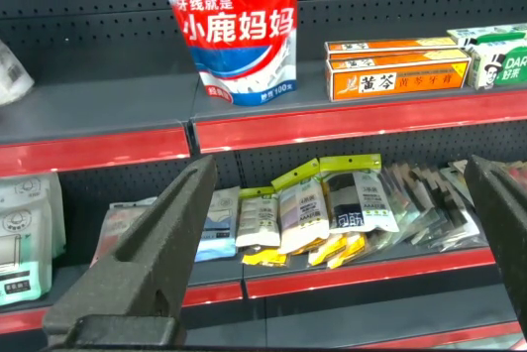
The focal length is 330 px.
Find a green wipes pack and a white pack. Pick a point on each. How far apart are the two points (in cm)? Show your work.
Green wipes pack: at (25, 219), depth: about 71.0 cm
White pack: at (259, 231), depth: about 74.2 cm
Gap across the image: about 49.0 cm
Depth gap = 74.2 - 71.0 = 3.2 cm
Distance = sqrt(gap across the image^2 + depth gap^2) = sqrt(49.0^2 + 3.2^2) = 49.1 cm
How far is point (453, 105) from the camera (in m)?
0.444
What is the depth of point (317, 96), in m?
0.443
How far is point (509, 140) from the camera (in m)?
0.971
